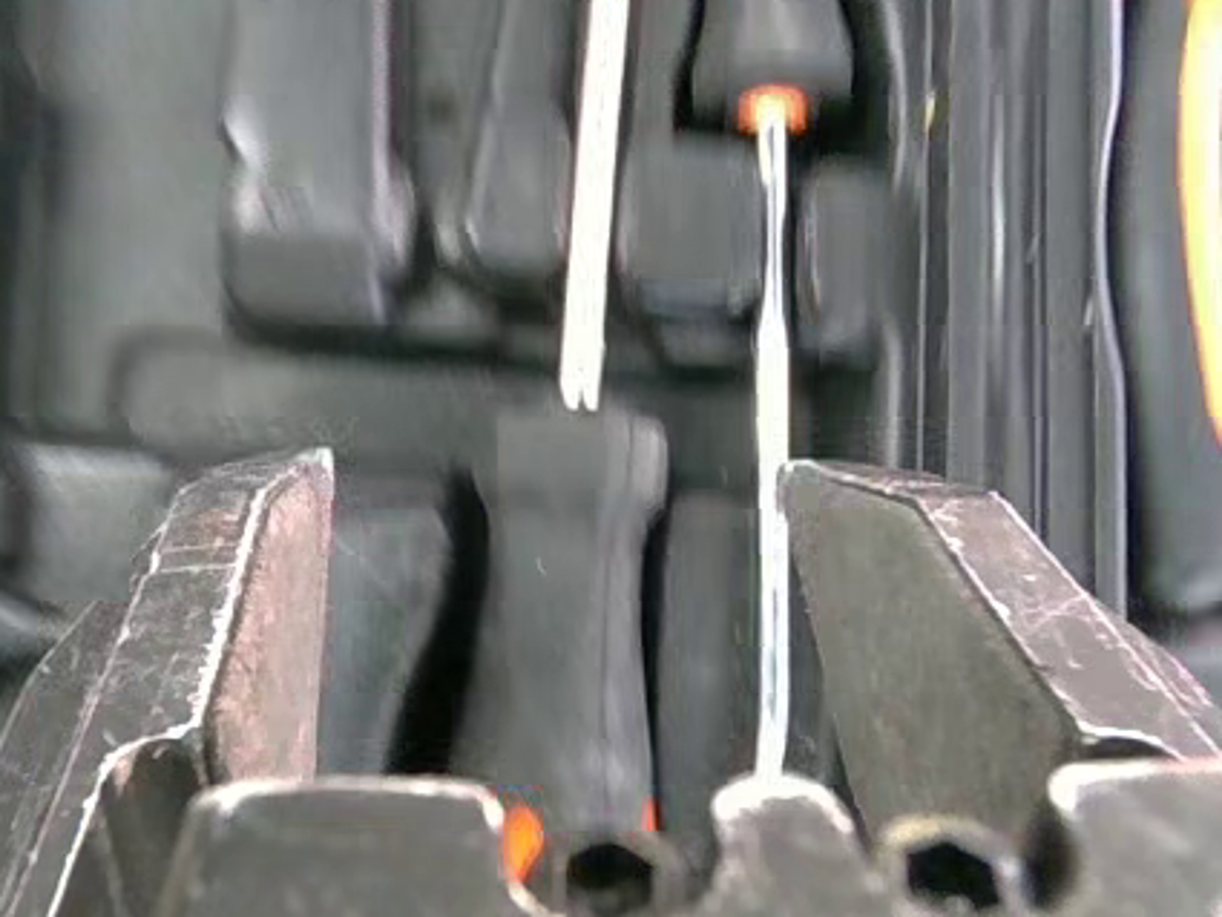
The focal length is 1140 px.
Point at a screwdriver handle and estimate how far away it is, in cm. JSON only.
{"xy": [570, 484], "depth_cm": 13.3}
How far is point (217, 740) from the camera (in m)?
0.065
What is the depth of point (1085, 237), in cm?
13.8
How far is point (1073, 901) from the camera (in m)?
0.053
